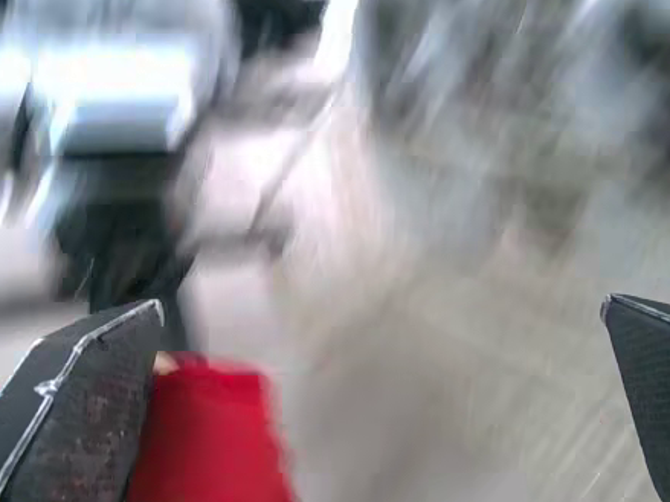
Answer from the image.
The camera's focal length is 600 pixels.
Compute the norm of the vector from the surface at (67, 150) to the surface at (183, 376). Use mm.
approx. 130 millimetres
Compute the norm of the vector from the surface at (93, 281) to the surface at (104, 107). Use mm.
approx. 61 millimetres
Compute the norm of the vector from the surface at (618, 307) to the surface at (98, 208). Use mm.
approx. 171 millimetres
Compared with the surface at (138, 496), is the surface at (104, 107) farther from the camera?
yes
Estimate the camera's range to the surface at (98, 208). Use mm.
approx. 207 millimetres
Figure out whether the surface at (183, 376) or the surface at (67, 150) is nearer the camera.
the surface at (183, 376)
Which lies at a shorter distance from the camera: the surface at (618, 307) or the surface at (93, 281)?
the surface at (618, 307)
